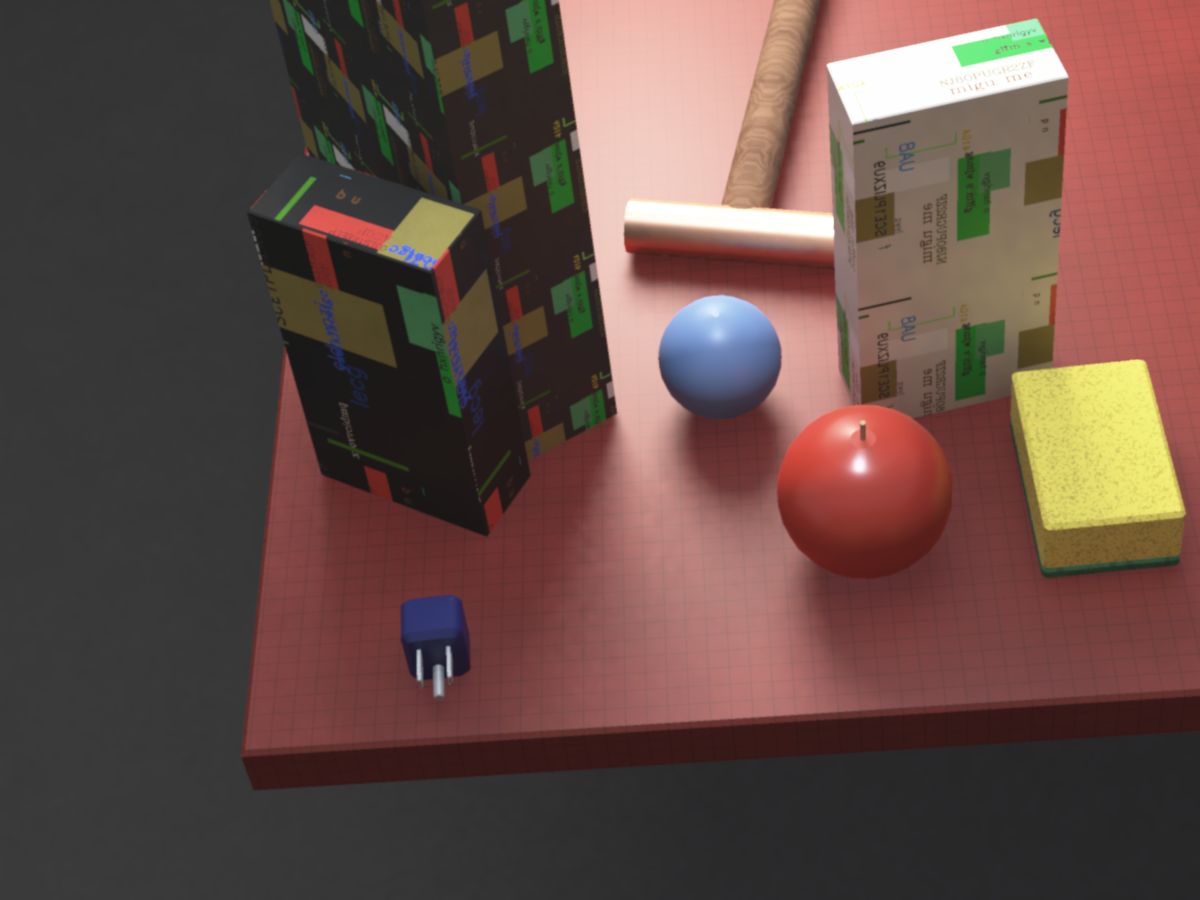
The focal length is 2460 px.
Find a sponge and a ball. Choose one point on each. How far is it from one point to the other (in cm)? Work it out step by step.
Sponge: at (1096, 469), depth: about 105.5 cm
Ball: at (720, 357), depth: about 110.2 cm
Difference in the image plane: about 16.7 cm
Depth difference = 110.2 - 105.5 = 4.7 cm
Straight-line distance = sqrt(difference in the image plane^2 + depth difference^2) = sqrt(16.7^2 + 4.7^2) = 17.3 cm
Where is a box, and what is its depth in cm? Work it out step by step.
Location: (946, 216)
Edges: (833, 224), (1060, 215)
Span in pixels = sqrt((1060 - 833)^2 + (224 - 215)^2) = 227 px
Real span: about 9.7 cm
Depth = focal length * real span / span in pixels = 2460 * 9.7 / 227 = 105.1 cm
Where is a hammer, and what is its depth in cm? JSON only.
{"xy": [749, 173], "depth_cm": 121.5}
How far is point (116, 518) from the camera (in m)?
2.343
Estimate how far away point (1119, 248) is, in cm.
119.1
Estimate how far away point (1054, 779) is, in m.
2.048
